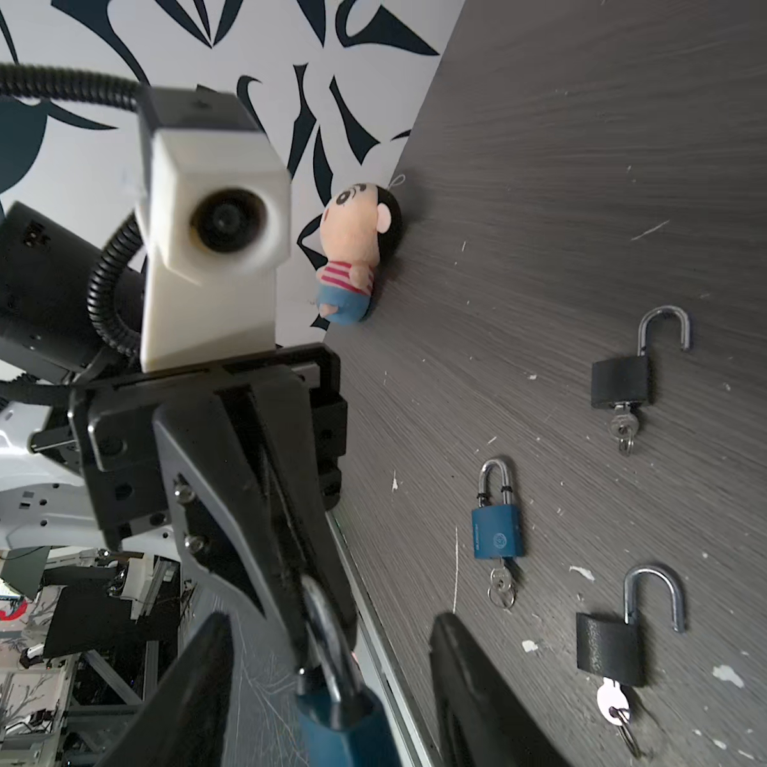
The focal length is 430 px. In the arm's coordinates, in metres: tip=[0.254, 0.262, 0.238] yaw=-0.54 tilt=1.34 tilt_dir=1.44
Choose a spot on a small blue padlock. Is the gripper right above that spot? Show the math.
Small blue padlock: at (344, 727)
Going straight down, the gripper lands at: (345, 634)
Offset right in the picture ≈ -0.002 m
Offset up in the picture ≈ -0.015 m
Picture right, in the arm's axes = (cos(yaw), sin(yaw)) = (cos(-0.54), sin(-0.54)) = (0.858, -0.514)
Picture up, in the arm's axes = (-sin(yaw), cos(yaw)) = (0.514, 0.858)
Move = offset right × picture right + offset up × picture up = -0.002 × (0.858, -0.514) + (-0.015) × (0.514, 0.858) = (-0.009, -0.012) m
Goal = tip + move = (0.254, 0.262) + (-0.009, -0.012) = (0.245, 0.250) m
Length of the move = √((-0.009)² + (-0.012)²) = 0.015 m
Lined up (within 0.02 m)? 0.015 < 0.02, so yes
